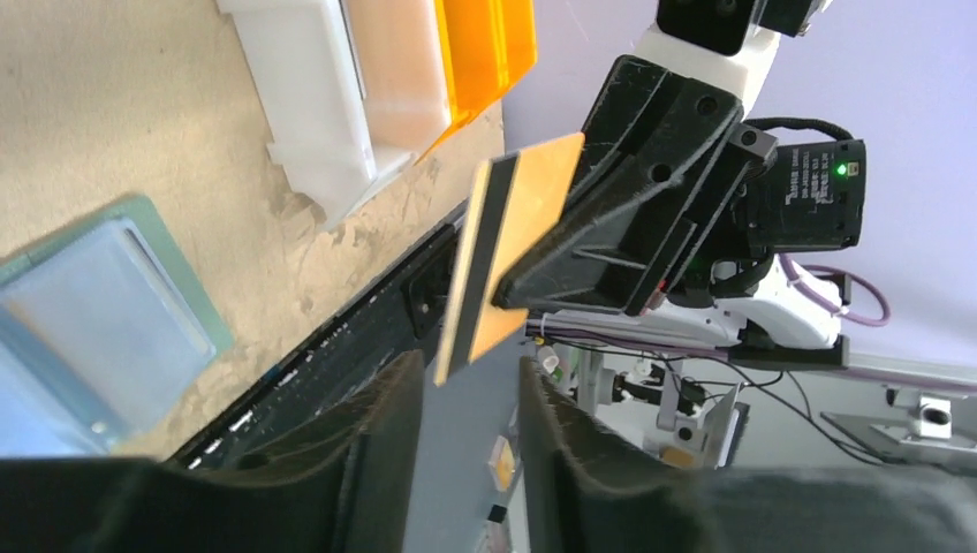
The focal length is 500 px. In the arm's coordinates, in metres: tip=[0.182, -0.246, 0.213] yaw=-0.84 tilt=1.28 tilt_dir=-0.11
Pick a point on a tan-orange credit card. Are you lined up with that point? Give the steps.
Tan-orange credit card: pixel (520, 189)
Spot straight below the gripper: (61, 306)
Gap right in the picture ≈ 0.013 m
Gap up in the picture ≈ 0.051 m
Picture right, in the arm's axes = (cos(yaw), sin(yaw)) = (cos(-0.84), sin(-0.84)) = (0.667, -0.745)
Picture up, in the arm's axes = (-sin(yaw), cos(yaw)) = (0.745, 0.667)
Move = gap right × picture right + gap up × picture up = 0.013 × (0.667, -0.745) + 0.051 × (0.745, 0.667) = (0.047, 0.024) m
New position = tip + move = (0.182, -0.246) + (0.047, 0.024) = (0.229, -0.222) m
Distance to move = √(0.047² + 0.024²) = 0.053 m
Lined up (within 0.02 m)? 0.053 ≥ 0.02, so no
